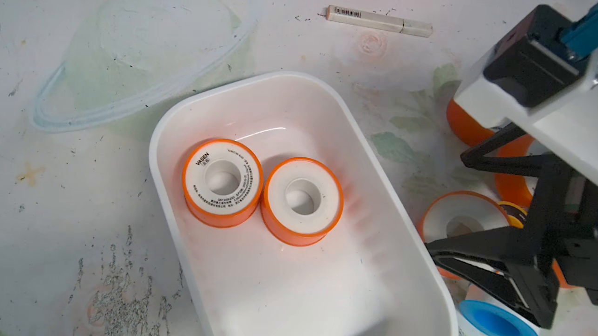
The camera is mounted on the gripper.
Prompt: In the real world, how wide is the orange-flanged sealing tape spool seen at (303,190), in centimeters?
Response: 7.3 centimeters.

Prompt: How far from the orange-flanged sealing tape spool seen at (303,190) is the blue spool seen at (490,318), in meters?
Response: 0.181 meters.

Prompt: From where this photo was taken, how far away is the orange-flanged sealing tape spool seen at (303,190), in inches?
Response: 11.3 inches.

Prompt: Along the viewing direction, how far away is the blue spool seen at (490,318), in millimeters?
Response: 257 millimeters.

